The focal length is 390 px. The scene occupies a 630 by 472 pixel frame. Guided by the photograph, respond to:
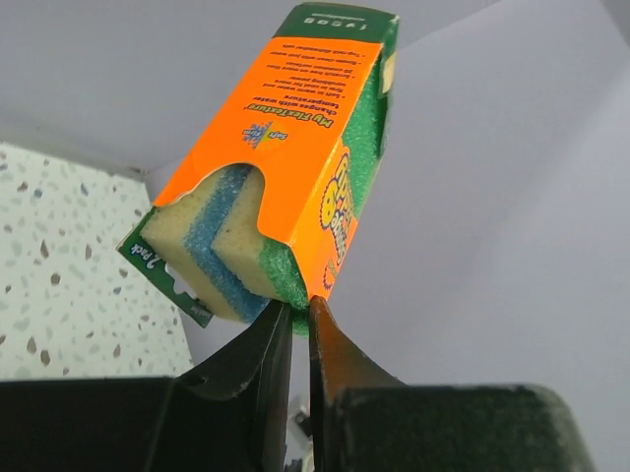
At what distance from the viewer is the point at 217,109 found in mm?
709

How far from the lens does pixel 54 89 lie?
52.0cm

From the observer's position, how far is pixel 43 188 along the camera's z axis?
583 mm

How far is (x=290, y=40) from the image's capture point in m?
0.160

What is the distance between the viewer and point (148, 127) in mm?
683

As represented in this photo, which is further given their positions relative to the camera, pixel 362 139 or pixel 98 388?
pixel 362 139

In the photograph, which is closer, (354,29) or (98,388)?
(98,388)

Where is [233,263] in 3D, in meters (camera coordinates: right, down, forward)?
(-0.028, 0.008, 0.123)

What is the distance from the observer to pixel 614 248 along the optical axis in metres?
0.602

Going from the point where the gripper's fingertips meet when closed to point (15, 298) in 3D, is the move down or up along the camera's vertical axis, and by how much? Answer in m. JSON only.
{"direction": "down", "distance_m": 0.052}

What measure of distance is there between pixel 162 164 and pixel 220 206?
0.793 meters

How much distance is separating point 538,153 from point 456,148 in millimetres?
134

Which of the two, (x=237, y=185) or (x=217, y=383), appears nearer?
(x=217, y=383)

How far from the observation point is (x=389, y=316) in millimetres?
694

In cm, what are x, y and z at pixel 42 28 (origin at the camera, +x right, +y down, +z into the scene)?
(-31.3, -23.8, 42.8)

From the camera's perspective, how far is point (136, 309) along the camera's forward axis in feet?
2.205

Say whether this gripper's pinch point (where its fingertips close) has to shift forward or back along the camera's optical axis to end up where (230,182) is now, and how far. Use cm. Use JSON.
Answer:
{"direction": "back", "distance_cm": 1.9}

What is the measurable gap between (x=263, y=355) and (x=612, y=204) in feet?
2.336

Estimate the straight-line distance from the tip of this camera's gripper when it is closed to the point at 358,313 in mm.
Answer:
578

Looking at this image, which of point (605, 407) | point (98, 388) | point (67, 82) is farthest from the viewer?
point (605, 407)

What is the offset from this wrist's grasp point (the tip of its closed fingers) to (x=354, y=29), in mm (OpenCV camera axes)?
(22, -111, 9)

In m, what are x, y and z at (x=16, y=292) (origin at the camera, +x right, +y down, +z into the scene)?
(-0.394, 0.069, 0.490)

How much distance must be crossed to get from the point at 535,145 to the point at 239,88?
0.642 metres

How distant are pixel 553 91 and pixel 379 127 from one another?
62.6 centimetres

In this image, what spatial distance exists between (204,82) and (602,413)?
81.8 centimetres

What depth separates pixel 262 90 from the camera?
148 mm

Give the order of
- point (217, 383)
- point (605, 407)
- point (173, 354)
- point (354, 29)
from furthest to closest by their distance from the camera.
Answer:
point (173, 354) > point (605, 407) > point (354, 29) > point (217, 383)
